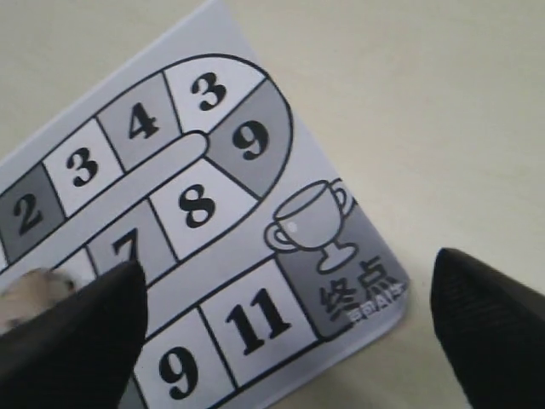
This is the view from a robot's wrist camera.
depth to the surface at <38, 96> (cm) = 28.5
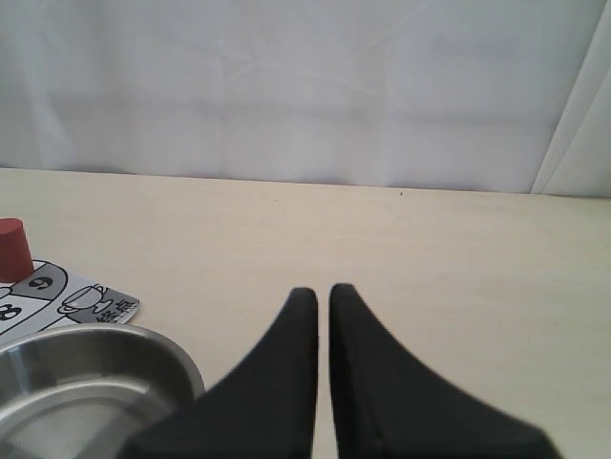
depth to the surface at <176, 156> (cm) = 70.6
